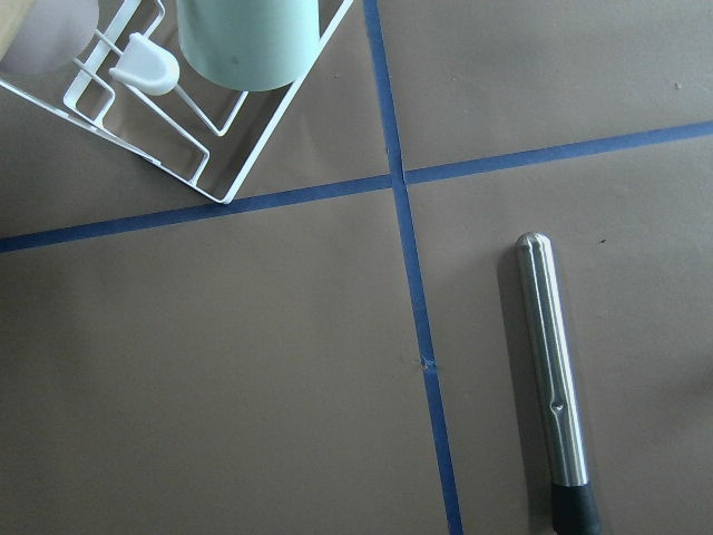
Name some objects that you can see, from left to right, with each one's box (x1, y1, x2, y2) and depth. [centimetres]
- white wire dish rack: [0, 0, 353, 204]; 36.4 cm
- light green cup: [176, 0, 320, 91]; 24.9 cm
- silver metal rod: [517, 233, 588, 487]; 35.0 cm

